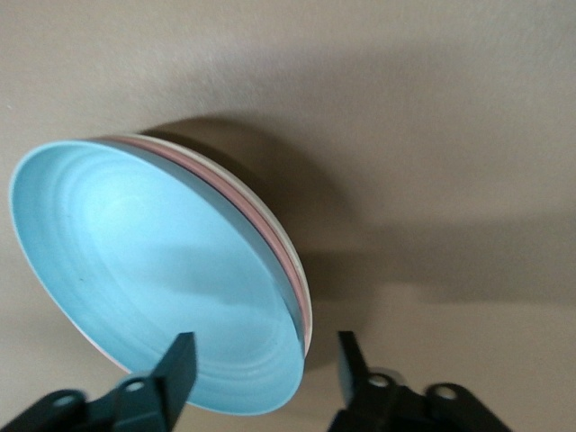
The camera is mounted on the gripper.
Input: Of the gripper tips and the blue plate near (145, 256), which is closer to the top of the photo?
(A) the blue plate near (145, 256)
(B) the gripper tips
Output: (A) the blue plate near (145, 256)
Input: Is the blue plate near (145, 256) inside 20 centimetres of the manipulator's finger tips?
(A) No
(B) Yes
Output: (B) Yes
